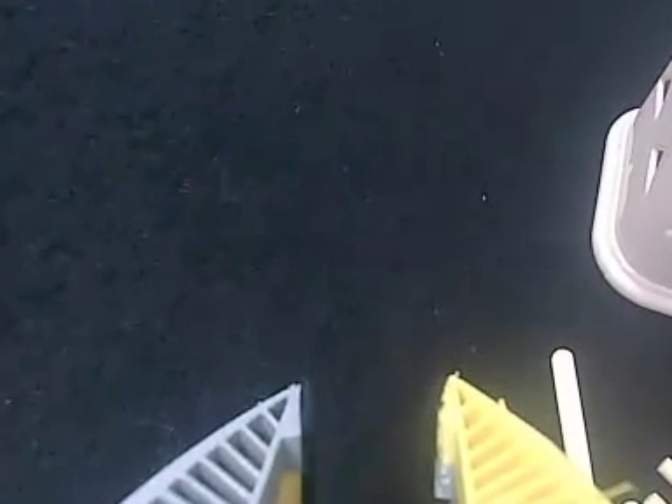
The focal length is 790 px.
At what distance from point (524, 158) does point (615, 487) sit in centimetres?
9.7

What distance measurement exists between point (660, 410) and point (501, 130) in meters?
0.092

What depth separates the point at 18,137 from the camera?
0.701 feet

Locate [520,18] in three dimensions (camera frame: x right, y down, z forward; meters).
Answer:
(0.060, -0.076, 0.261)

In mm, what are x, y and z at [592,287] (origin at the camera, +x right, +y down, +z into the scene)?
(69, 10, 211)

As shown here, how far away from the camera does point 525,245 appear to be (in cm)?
21.5

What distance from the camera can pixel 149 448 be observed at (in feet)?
0.577

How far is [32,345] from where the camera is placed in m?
0.186

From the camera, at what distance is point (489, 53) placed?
25.1 centimetres

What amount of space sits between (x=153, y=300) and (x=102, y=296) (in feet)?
0.038

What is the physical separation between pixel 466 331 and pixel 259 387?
2.11 inches

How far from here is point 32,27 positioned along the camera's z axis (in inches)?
9.17

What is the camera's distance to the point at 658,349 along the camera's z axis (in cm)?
20.3

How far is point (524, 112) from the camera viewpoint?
0.240m

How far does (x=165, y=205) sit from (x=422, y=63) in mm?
91

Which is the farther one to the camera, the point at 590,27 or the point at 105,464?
the point at 590,27

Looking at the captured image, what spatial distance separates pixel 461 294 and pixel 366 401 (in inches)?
1.55

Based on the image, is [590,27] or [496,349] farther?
[590,27]

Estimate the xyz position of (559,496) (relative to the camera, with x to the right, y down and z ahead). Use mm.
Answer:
(29, 32, 101)

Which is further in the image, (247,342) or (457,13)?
(457,13)

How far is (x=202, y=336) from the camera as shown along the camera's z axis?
7.52 inches
